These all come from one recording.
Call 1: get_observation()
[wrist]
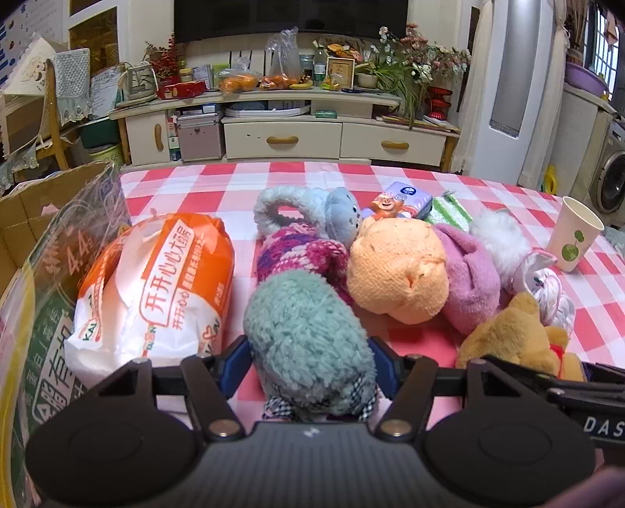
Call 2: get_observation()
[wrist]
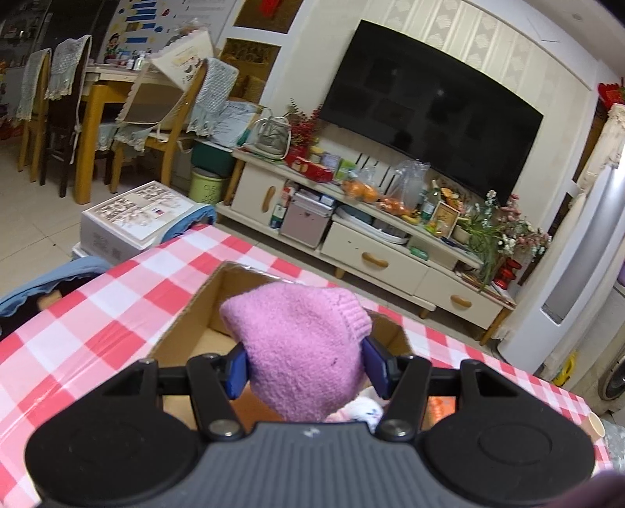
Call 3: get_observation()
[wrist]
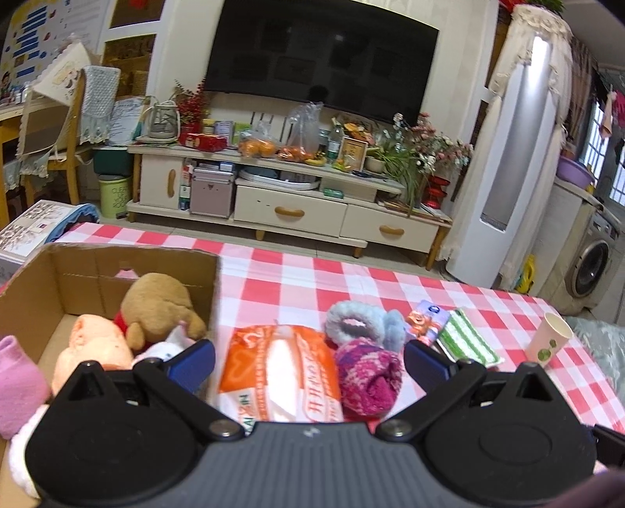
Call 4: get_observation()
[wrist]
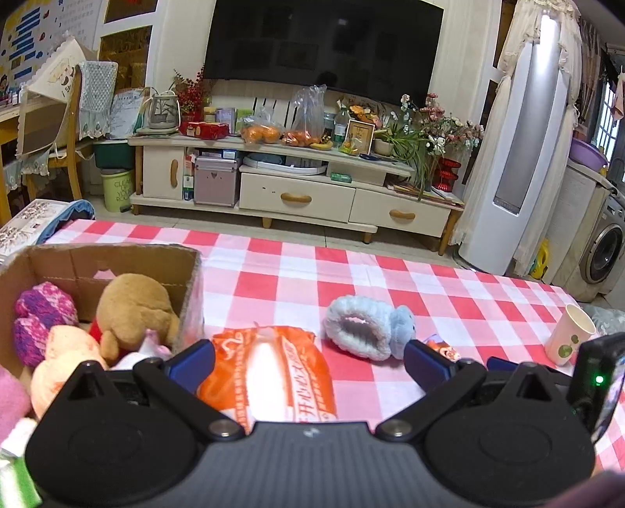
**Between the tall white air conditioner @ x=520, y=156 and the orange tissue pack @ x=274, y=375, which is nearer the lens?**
the orange tissue pack

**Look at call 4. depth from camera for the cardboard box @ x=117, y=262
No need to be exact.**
about 22 centimetres

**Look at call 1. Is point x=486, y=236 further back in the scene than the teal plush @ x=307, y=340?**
yes

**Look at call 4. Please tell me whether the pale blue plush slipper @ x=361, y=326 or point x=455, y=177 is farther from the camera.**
point x=455, y=177

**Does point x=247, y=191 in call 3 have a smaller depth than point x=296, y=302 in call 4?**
no

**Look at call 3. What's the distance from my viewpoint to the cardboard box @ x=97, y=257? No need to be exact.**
about 24 centimetres

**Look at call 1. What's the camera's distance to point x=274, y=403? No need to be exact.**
about 12 centimetres

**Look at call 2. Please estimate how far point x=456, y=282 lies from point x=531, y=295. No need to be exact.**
about 48 centimetres

